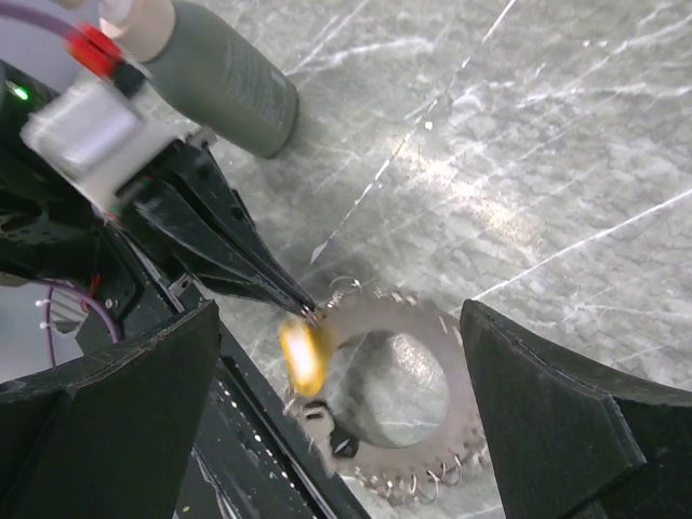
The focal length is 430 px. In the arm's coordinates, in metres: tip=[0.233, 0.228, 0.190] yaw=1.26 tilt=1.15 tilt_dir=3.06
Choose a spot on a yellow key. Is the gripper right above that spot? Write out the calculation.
Yellow key: pixel (306, 356)
Spot straight below the gripper: (464, 331)
Offset right in the image ≈ -0.089 m
Offset up in the image ≈ -0.018 m
Image right, in the arm's axes = (cos(yaw), sin(yaw)) = (cos(1.26), sin(1.26)) = (0.306, 0.952)
Image up, in the arm's axes = (-sin(yaw), cos(yaw)) = (-0.952, 0.306)
Move = offset right × image right + offset up × image up = -0.089 × (0.306, 0.952) + (-0.018) × (-0.952, 0.306) = (-0.010, -0.090) m
Goal = tip + move = (0.233, 0.228) + (-0.010, -0.090) = (0.223, 0.138) m
Length of the move = √((-0.010)² + (-0.090)²) = 0.091 m
Lined up (within 0.02 m)? 0.091 ≥ 0.02, so no
